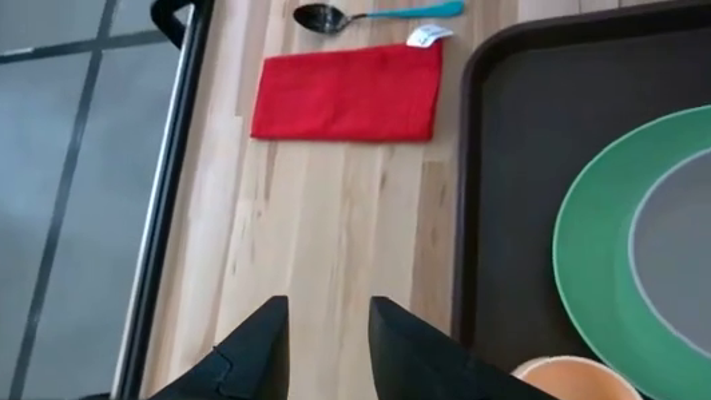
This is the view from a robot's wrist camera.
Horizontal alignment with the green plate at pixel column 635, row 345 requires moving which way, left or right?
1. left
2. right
2
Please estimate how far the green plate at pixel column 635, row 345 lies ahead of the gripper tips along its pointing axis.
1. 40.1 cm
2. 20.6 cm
2
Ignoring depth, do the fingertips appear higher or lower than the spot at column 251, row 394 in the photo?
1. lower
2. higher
2
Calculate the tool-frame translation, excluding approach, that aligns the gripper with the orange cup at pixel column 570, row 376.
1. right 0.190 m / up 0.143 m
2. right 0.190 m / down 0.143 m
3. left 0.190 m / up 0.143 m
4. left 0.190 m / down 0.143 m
2
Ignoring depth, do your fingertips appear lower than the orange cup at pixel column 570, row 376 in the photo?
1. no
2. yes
1
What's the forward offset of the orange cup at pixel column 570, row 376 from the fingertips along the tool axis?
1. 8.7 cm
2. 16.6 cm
2
